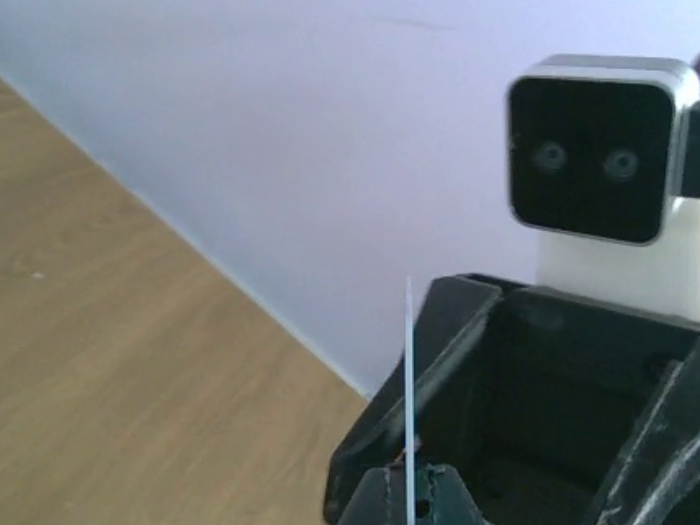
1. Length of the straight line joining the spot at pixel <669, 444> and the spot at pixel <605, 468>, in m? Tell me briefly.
0.053 m
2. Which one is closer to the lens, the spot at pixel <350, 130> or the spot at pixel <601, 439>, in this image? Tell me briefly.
Looks like the spot at pixel <601, 439>.
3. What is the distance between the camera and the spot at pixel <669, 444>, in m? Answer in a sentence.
I'd estimate 0.110 m.
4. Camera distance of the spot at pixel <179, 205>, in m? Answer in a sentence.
It's 0.717 m away.
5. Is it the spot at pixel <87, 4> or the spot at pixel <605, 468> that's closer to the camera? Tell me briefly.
Going with the spot at pixel <605, 468>.
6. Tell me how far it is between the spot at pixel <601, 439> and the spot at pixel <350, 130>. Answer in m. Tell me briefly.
Looks like 0.500 m.
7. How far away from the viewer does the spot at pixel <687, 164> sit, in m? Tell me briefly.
Depth: 0.146 m.
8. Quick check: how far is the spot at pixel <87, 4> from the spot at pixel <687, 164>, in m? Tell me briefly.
Best guess: 0.652 m.
